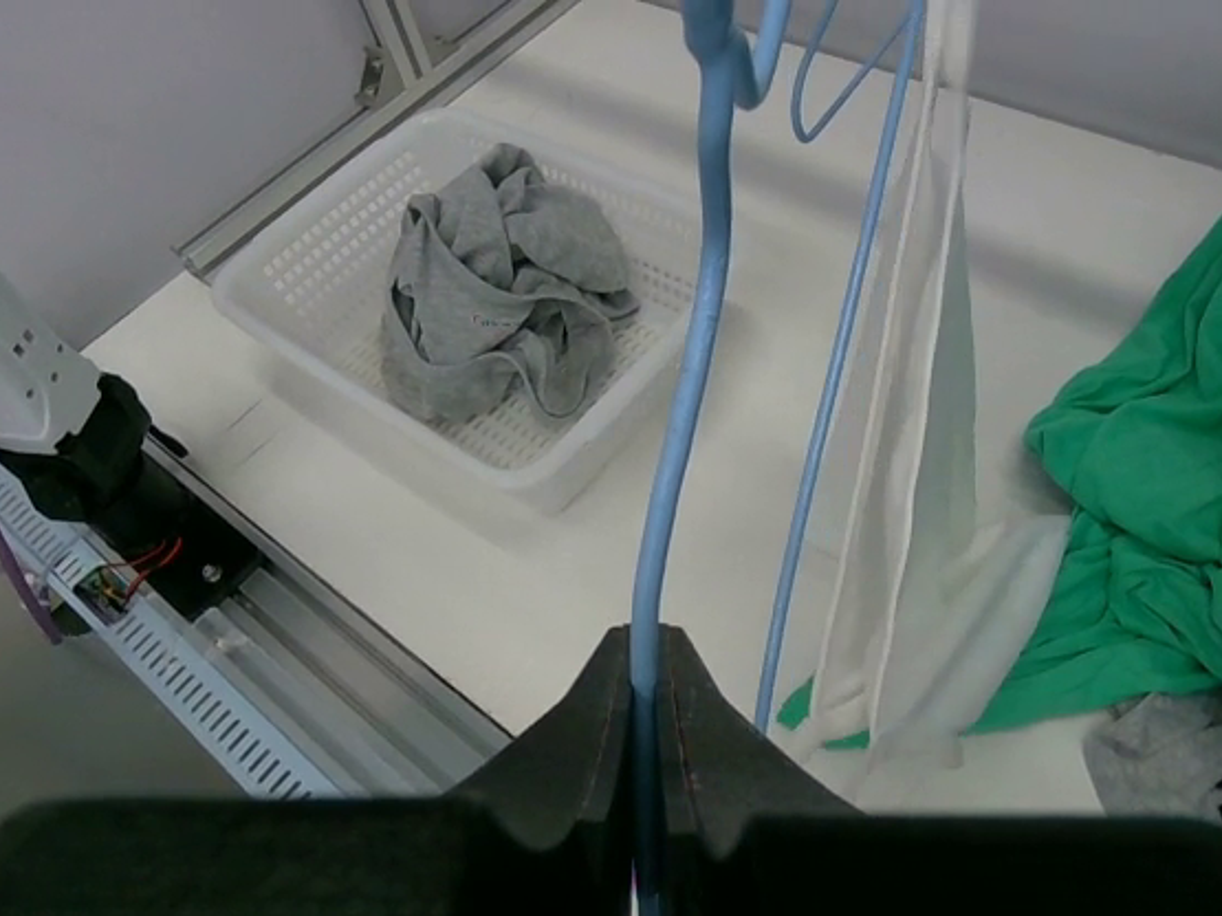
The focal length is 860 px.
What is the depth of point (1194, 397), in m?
0.545
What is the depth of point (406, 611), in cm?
59.4
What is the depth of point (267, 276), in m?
0.667
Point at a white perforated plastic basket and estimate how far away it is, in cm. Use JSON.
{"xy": [304, 285], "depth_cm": 69.2}
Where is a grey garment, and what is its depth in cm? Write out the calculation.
Location: (509, 269)
Edges: (510, 146), (510, 386)
Span in the image = 386 - 146 = 240 px
Actual span ~ 18.5 cm
Distance = focal length * actual span / span in the image = 860 * 18.5 / 240 = 66.3 cm
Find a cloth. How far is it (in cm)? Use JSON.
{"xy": [1201, 450], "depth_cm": 49.5}
